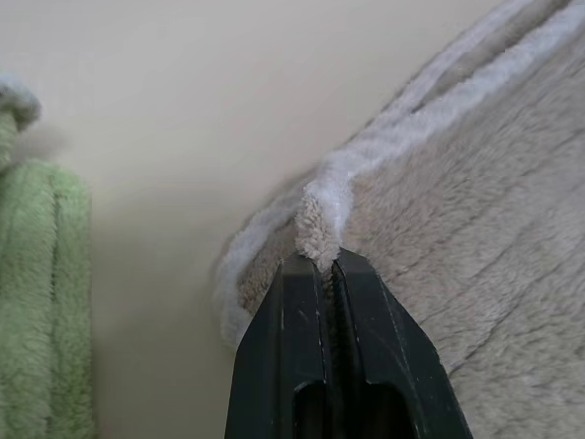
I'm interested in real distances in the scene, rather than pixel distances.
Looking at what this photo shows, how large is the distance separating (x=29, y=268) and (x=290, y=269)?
0.078 meters

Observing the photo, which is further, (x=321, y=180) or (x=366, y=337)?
(x=321, y=180)

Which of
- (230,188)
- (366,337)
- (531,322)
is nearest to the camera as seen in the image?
(366,337)

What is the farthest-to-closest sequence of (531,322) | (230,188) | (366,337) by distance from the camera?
1. (230,188)
2. (531,322)
3. (366,337)

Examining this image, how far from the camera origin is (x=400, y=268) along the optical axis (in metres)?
0.098

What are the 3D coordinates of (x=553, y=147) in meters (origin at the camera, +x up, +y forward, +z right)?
(0.021, 0.115, 0.076)

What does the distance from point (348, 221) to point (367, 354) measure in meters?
0.045

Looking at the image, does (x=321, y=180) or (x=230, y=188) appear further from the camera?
(x=230, y=188)

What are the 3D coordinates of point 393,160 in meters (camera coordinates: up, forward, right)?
(0.016, 0.106, 0.027)

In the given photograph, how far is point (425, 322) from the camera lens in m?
0.090

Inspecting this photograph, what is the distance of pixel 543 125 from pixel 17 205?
0.518ft

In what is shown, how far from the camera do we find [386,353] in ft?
0.200

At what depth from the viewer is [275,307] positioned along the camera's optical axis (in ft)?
0.227

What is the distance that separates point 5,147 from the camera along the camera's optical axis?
0.355 ft

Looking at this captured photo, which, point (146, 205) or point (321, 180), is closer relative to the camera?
point (321, 180)

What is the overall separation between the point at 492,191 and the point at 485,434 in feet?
0.200

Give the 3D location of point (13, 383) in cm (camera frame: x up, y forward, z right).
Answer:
(-3.9, 9.0, -6.7)

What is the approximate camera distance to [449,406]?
5.6cm

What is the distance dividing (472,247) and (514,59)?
0.219 feet

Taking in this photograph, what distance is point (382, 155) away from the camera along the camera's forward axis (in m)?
0.105

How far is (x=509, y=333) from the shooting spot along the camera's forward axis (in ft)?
0.291

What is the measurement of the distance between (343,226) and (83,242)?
0.085 metres

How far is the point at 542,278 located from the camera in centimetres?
9.6
